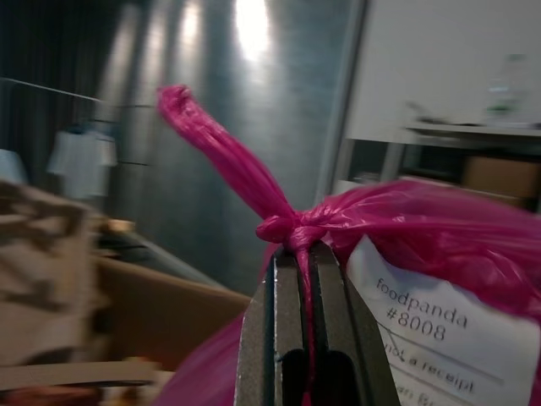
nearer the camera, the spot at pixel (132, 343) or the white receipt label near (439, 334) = The white receipt label near (439, 334)
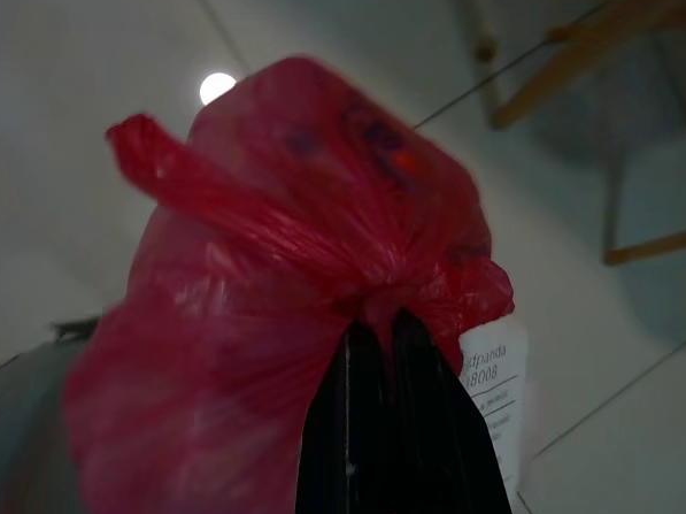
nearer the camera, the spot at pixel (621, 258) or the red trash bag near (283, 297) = The red trash bag near (283, 297)
